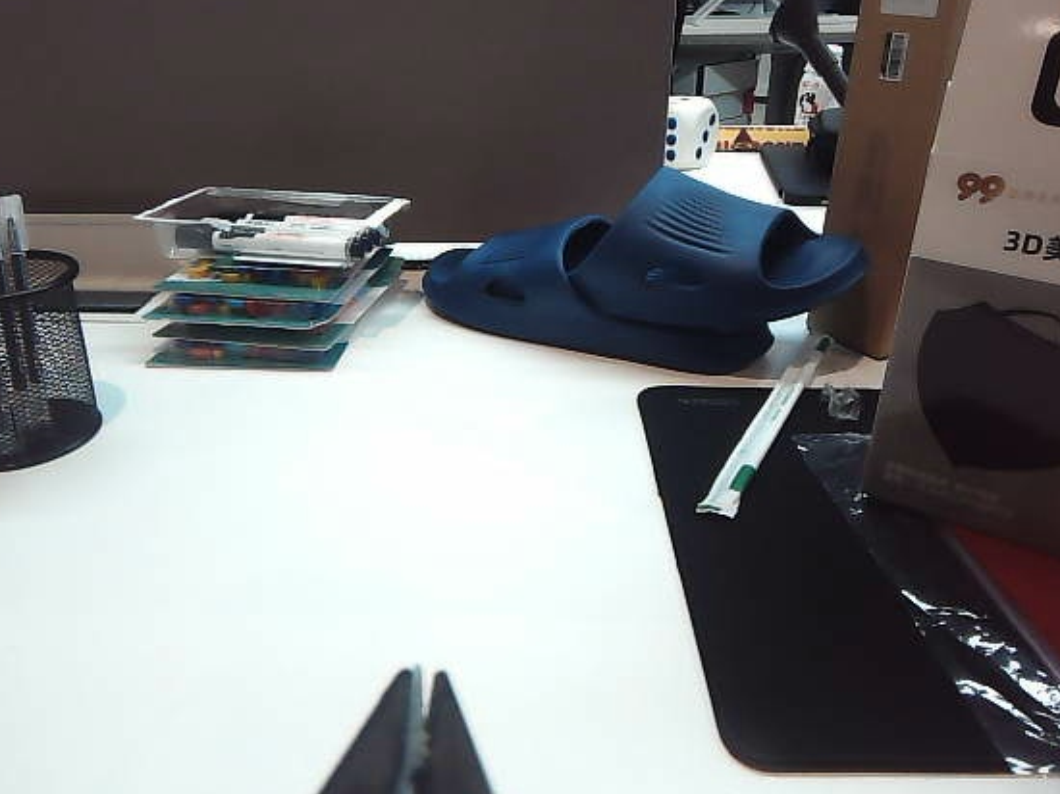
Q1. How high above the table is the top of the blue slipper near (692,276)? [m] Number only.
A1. 0.104

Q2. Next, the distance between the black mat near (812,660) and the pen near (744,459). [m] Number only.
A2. 0.139

